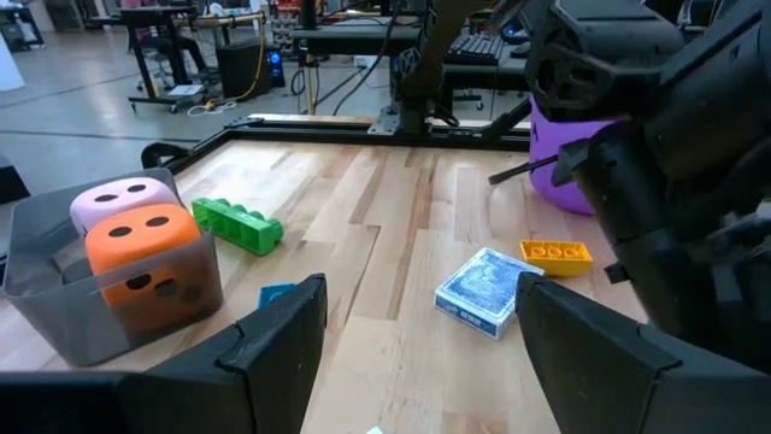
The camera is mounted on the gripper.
need the TCP aimed at the blue tile near (483,289), camera frame up or down? -> down
How far does the arm still need to advance before the fingertips are even with the long green brick near (236,226) in centimeters? -> 31.2
I want to know the distance between the gripper fingertips and the orange brick near (554,252). Give it in centimeters. -> 32.2
Quick one: lateral offset from the jaws to the orange die near (143,246) in centimeters? -> left by 20.1
How far is the orange die near (143,246) beyond where the jaws currently end, along the gripper axis in centimeters? -> 17.9
How far laterally do the gripper fingers have to travel to be aligned with the long green brick near (236,226) in centimeters? -> left by 18.2
